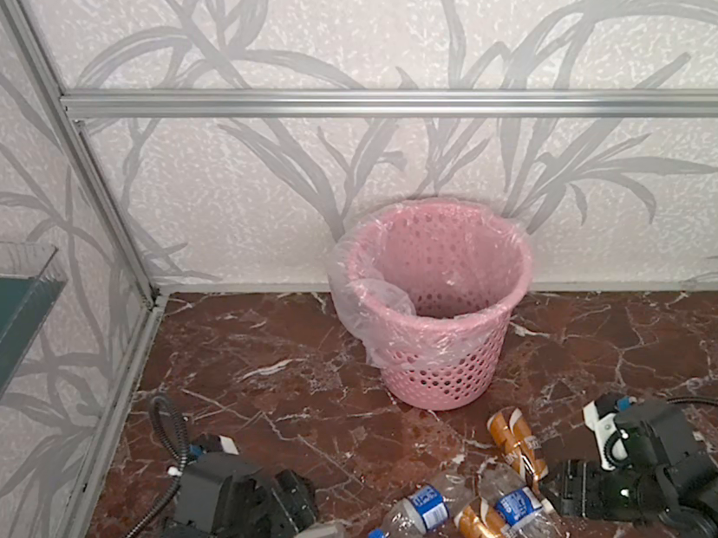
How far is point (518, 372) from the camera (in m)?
1.117
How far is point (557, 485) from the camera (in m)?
0.772
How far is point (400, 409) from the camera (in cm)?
106.5
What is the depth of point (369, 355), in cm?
95.3
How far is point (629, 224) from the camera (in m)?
1.185
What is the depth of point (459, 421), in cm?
105.0
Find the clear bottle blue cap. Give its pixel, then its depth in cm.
(426, 509), 89.1 cm
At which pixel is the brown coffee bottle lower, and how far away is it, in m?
(476, 521), 0.873 m
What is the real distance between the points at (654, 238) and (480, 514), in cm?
65.7
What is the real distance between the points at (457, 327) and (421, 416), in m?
0.263
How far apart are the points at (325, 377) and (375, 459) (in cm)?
18.8
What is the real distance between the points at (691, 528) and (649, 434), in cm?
9.6
